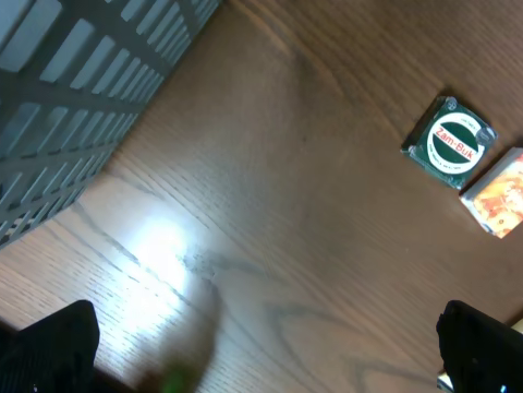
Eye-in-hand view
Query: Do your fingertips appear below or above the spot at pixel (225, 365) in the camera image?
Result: above
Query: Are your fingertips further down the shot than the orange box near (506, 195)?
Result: yes
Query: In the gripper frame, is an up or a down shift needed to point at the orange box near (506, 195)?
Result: down
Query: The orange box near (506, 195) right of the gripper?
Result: yes
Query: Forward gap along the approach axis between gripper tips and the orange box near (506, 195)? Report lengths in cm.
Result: 22.8 centimeters
